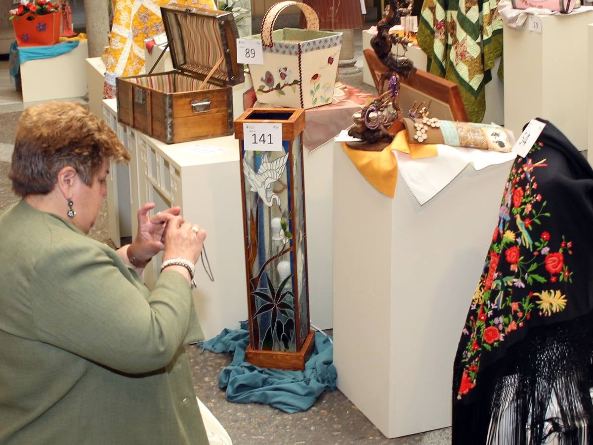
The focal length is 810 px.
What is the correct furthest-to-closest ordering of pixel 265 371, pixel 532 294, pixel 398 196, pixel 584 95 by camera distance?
pixel 584 95 > pixel 265 371 > pixel 398 196 > pixel 532 294

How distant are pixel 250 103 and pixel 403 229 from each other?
136 cm

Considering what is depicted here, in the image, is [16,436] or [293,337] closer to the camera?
[16,436]

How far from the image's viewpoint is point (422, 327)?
2658mm

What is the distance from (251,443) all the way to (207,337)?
0.83 metres

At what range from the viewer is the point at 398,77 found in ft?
8.76

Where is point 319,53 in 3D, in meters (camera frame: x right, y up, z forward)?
(0.10, 0.69, 3.32)

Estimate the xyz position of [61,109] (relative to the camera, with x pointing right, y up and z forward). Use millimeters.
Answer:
(-466, 224, 1605)

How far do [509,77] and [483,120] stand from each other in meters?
0.71

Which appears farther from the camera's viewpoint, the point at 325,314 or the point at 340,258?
the point at 325,314

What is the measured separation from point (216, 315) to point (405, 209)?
4.23 feet

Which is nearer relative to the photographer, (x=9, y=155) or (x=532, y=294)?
(x=532, y=294)

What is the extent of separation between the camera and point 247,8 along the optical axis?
16.8 ft

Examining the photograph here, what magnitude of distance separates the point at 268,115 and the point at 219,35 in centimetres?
81

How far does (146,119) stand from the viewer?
375cm

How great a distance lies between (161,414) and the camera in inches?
67.2

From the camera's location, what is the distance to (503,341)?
203 cm

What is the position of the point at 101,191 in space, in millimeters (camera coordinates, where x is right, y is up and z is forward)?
(-401, 63, 1661)

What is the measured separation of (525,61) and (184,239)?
4.42 m

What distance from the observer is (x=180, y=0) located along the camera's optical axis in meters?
4.84

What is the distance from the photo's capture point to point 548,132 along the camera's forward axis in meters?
1.93

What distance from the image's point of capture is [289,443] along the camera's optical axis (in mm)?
2793

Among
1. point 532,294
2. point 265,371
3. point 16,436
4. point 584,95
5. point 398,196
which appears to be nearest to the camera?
point 16,436
